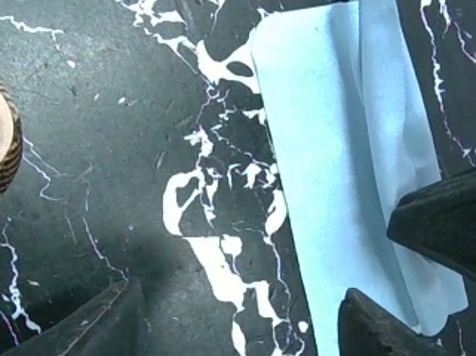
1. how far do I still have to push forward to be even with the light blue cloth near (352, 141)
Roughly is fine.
9 cm.
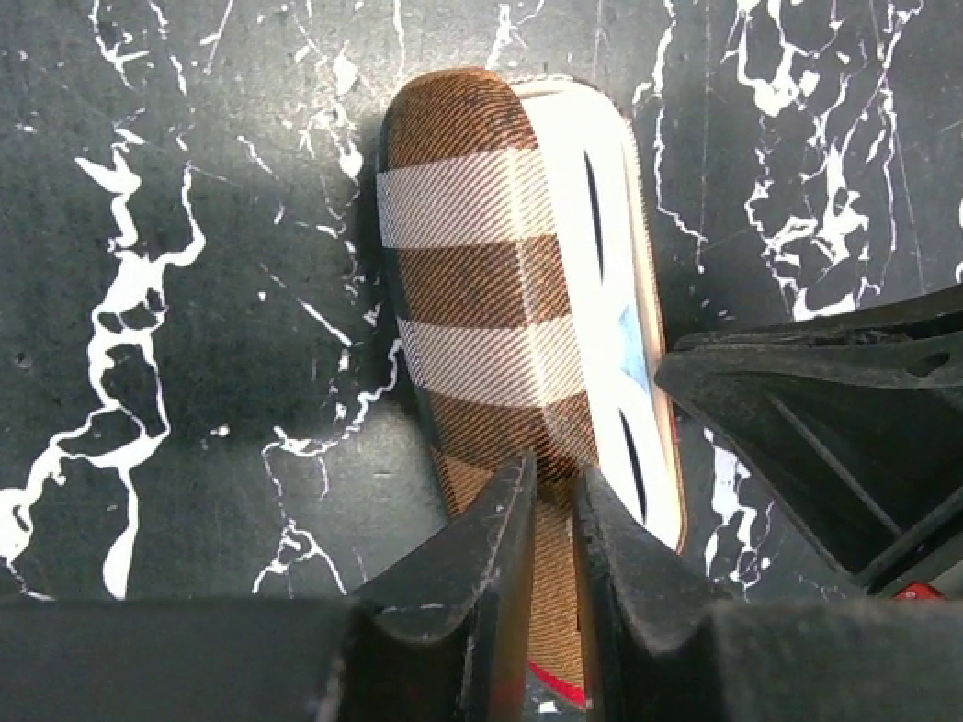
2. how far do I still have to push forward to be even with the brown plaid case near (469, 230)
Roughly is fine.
4 cm.
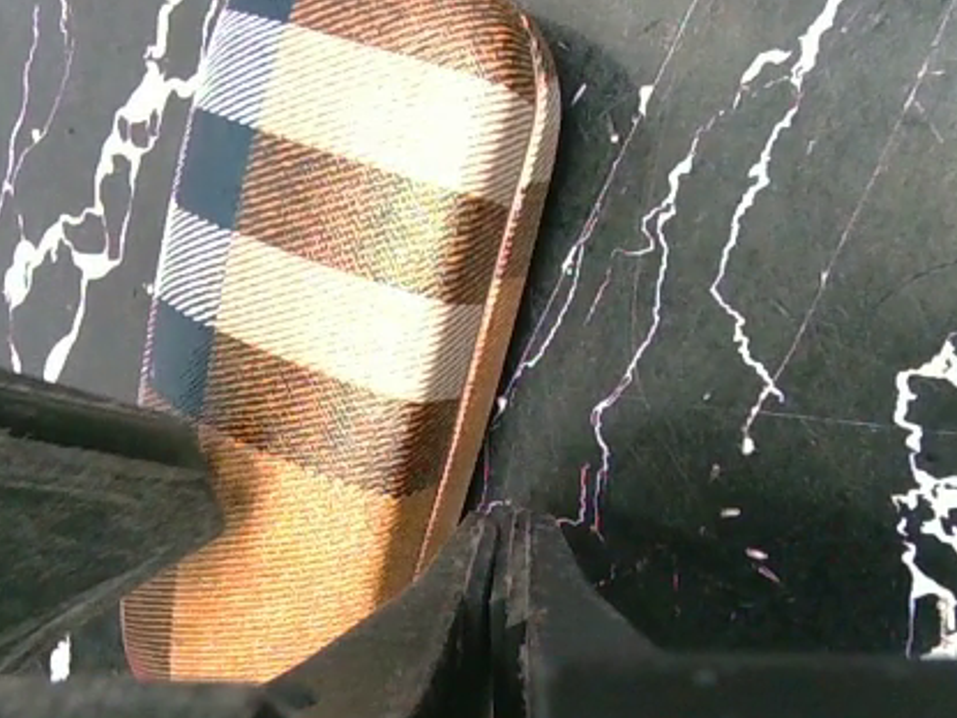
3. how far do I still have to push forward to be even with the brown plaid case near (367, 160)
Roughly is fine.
4 cm.
